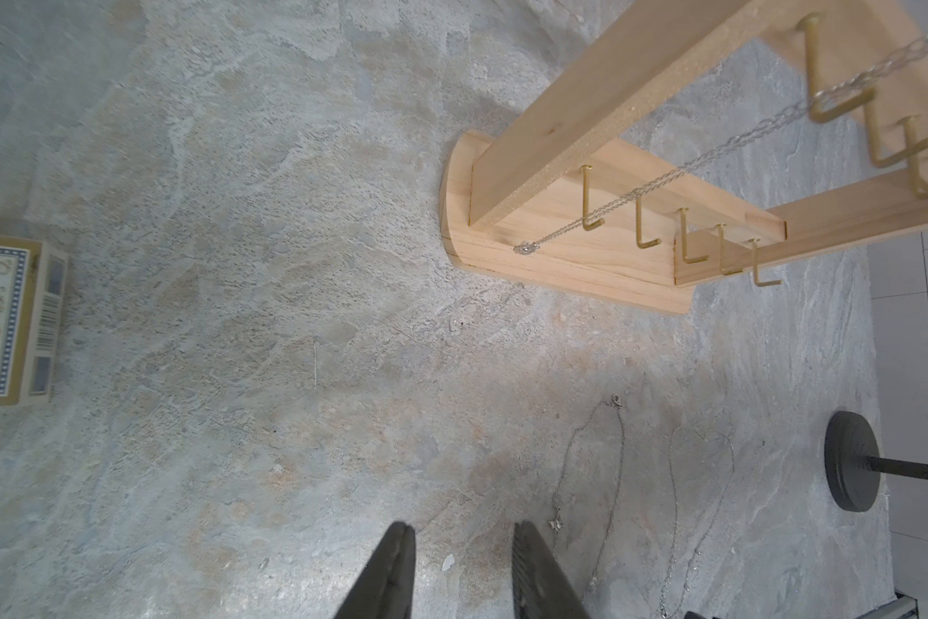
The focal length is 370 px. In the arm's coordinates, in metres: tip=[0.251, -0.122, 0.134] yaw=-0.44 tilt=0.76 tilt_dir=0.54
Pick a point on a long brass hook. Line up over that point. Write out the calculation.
Long brass hook: at (719, 226)
Spot straight below the gripper: (360, 453)
Error right in the picture ~ 0.204 m
Error up in the picture ~ 0.128 m
Picture right, in the arm's axes = (cos(yaw), sin(yaw)) = (cos(-0.44), sin(-0.44)) = (0.905, -0.426)
Picture up, in the arm's axes = (-sin(yaw), cos(yaw)) = (0.426, 0.905)
Move = error right * picture right + error up * picture up = 0.204 * (0.905, -0.426) + 0.128 * (0.426, 0.905) = (0.239, 0.029) m
New position = tip + move = (0.251, -0.122) + (0.239, 0.029) = (0.490, -0.093) m
Distance to move = sqrt(0.239**2 + 0.029**2) = 0.241 m
Lined up already (within 0.02 m)? 0.241 >= 0.02, so no
